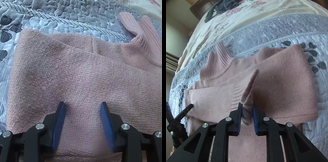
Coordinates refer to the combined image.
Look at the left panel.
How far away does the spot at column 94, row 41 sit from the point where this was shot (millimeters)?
About 172 millimeters from the camera.
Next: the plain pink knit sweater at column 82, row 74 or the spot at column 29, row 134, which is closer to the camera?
I'd say the spot at column 29, row 134.
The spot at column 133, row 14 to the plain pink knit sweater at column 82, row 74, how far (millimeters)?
Just about 312 millimeters.
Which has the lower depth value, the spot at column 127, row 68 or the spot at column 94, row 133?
Looks like the spot at column 94, row 133.
